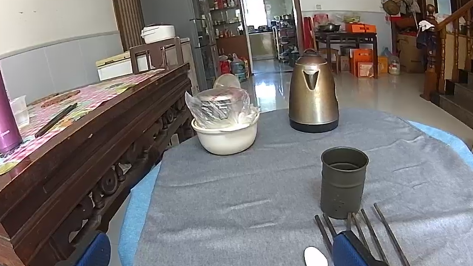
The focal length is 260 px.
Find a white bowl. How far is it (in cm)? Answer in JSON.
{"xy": [221, 142], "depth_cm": 65.6}
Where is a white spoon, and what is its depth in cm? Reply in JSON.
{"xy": [316, 262], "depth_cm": 33.4}
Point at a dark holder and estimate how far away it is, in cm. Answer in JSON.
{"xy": [340, 196], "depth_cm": 38.7}
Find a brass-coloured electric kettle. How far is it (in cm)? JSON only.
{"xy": [313, 106], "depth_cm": 68.7}
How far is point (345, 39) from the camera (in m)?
3.638
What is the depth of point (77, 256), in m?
0.087
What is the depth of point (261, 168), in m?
0.592
